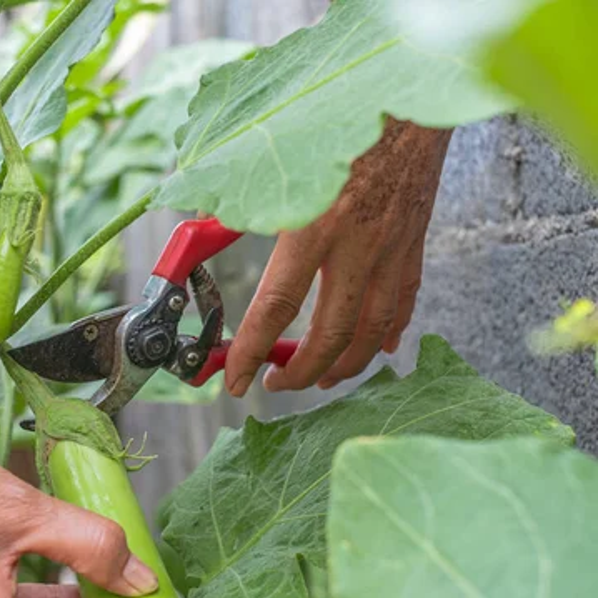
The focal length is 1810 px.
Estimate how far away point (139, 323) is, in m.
0.979
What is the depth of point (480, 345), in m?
1.139
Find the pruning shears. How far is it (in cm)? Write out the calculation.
Position in the image: (149, 328)
Edges: (49, 378), (239, 235)
Span in the image = sqrt((239 - 49)^2 + (378 - 235)^2) = 238 px
Real span ≈ 13.0 cm
Distance from the camera = focal length * real span / span in the image = 1810 * 13.0 / 238 = 98.9 cm
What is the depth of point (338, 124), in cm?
74.9
